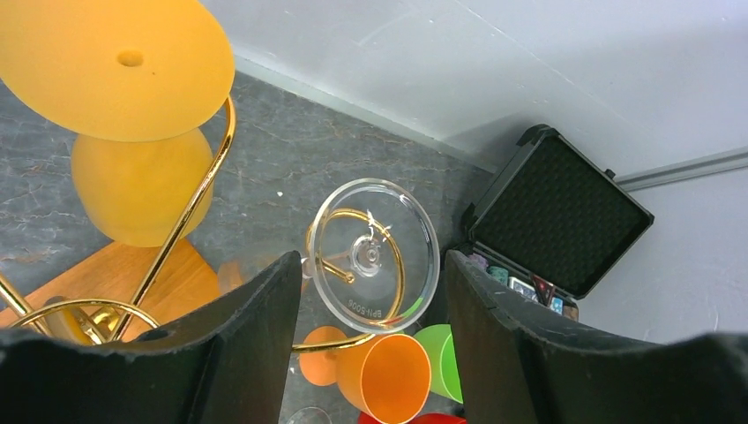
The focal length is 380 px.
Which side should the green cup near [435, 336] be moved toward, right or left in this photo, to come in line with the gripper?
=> left
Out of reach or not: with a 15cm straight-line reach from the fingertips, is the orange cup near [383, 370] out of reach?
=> yep
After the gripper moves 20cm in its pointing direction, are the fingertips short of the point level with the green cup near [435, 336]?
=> nope
